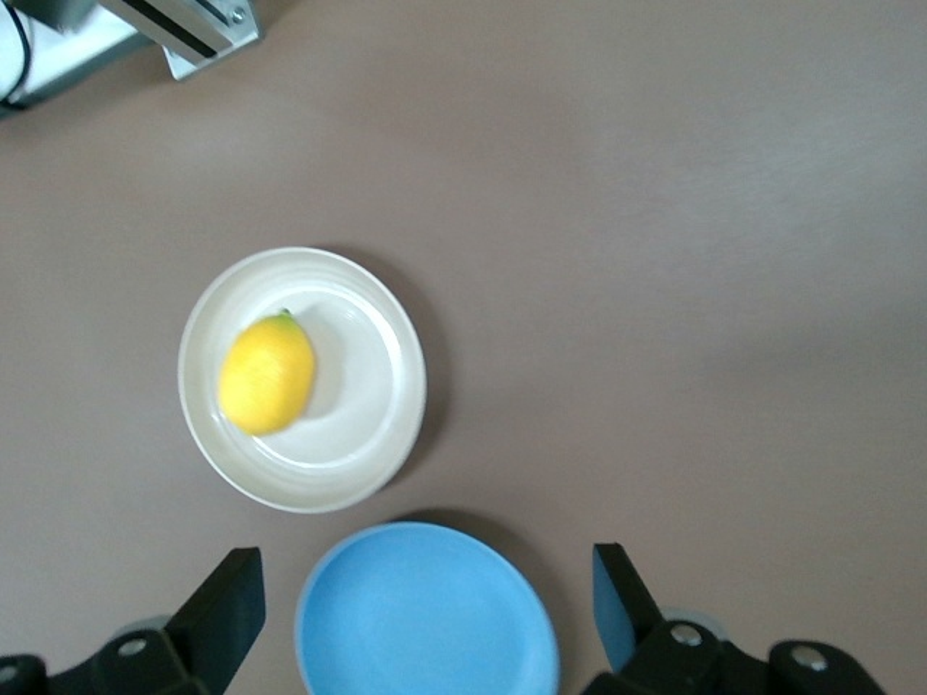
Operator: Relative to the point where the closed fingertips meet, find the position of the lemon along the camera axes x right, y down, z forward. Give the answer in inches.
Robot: [-4.8, -1.9, 8.4]
